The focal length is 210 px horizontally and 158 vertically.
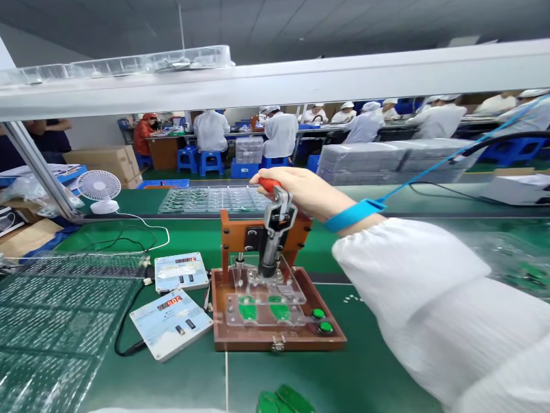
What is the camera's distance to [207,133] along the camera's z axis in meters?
3.324

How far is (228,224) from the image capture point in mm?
298

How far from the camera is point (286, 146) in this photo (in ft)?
11.636

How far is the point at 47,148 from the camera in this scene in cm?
157.1

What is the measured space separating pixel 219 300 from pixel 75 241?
2.536 ft

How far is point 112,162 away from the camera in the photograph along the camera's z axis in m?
1.682

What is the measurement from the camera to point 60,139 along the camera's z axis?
169.6 centimetres

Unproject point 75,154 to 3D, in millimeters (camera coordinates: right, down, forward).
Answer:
(-1705, -645, 1488)

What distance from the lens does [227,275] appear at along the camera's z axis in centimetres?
37.0

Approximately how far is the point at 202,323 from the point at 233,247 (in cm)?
20.9

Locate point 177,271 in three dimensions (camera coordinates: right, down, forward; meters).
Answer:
(-0.215, 0.200, 0.441)

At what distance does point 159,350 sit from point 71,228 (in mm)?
752

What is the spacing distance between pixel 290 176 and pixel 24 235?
943 mm

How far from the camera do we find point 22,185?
575mm

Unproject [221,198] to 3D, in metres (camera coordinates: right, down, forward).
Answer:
(-0.236, -0.050, 0.966)

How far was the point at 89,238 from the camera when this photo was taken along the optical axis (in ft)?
2.326
